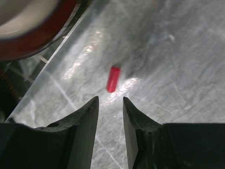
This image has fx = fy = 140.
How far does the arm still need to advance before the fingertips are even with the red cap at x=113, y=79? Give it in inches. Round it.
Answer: about 1in
